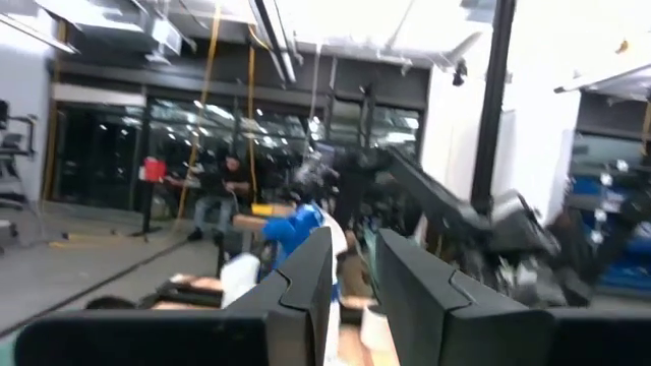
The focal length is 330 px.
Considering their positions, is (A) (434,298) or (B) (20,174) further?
(B) (20,174)

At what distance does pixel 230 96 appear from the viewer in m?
4.874

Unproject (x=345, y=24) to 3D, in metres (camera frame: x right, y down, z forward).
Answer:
(0.211, -1.929, 3.913)

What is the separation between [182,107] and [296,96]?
5.663ft

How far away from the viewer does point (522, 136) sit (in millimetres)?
3748

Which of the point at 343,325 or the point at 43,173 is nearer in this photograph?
the point at 343,325

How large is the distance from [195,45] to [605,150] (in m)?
5.952

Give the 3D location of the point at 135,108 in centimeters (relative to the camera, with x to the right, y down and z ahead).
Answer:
(-290.7, -118.8, 495.7)

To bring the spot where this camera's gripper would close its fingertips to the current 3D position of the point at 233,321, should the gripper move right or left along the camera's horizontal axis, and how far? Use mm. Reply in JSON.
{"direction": "left", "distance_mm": 20}

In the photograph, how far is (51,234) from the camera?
4125 mm

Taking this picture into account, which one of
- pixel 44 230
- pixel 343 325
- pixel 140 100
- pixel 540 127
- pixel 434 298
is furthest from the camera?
pixel 140 100

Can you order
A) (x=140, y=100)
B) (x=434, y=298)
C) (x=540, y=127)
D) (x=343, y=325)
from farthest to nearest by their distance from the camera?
(x=140, y=100), (x=540, y=127), (x=343, y=325), (x=434, y=298)

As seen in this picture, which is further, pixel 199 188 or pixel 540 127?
pixel 199 188

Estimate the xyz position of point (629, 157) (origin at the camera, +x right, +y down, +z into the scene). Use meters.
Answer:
(4.045, -0.397, 4.372)

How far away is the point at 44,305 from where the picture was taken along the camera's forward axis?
2.412m

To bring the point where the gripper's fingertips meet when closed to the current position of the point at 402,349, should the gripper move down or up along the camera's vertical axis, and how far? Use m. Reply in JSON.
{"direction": "down", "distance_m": 0.021}

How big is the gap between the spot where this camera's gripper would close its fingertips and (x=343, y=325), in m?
0.746

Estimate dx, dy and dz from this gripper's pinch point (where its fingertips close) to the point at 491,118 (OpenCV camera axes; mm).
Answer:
(374, -179, 657)

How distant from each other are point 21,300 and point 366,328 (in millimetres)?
2986

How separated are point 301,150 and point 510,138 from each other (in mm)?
2716

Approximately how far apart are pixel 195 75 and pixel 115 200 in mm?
2337

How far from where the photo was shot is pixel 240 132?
16.052ft

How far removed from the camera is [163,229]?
197.69 inches

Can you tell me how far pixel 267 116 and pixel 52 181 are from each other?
359.4cm

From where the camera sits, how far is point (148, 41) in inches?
169.99

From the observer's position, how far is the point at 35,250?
3506mm

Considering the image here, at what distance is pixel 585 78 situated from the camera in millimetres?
3156
